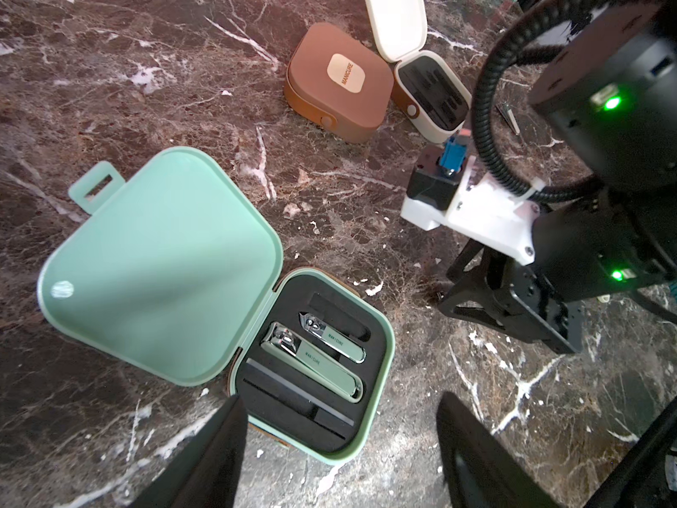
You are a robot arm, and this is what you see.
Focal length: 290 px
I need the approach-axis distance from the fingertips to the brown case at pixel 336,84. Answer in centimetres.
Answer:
26.4 cm
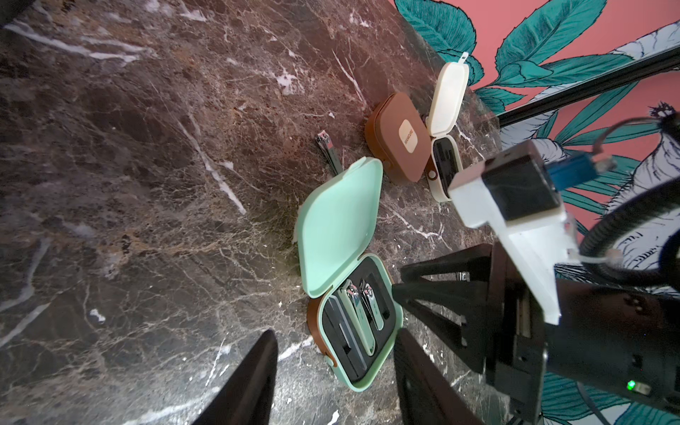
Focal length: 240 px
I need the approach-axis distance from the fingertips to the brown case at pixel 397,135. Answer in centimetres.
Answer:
27.3 cm
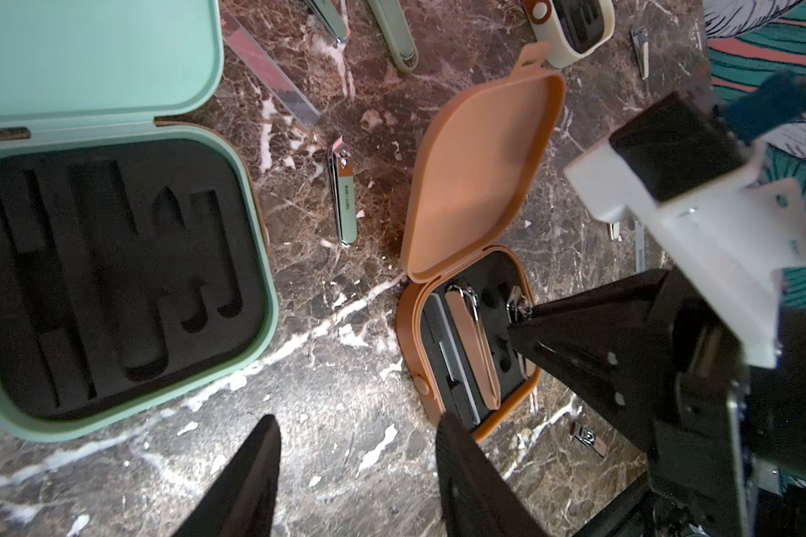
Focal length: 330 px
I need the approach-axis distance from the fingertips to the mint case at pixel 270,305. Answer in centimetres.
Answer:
7.0 cm
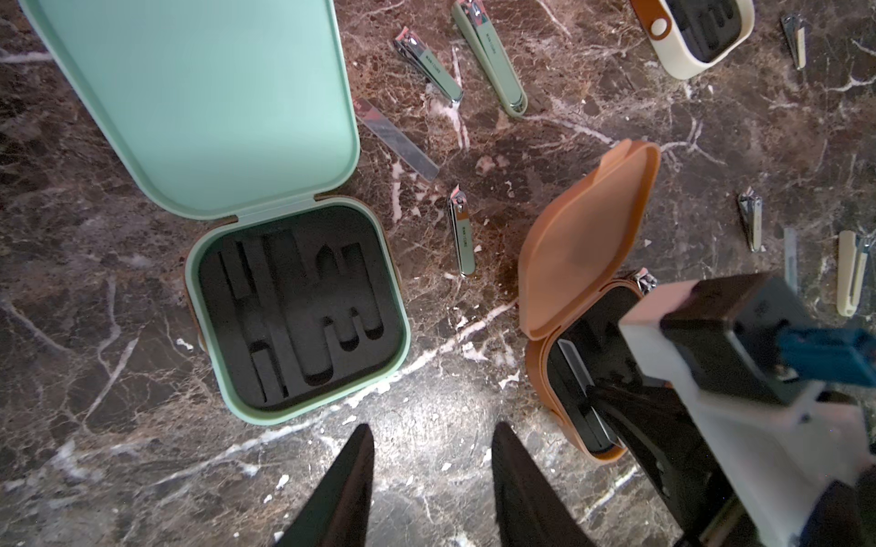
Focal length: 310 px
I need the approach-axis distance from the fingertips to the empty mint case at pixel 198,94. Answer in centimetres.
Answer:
9.4 cm
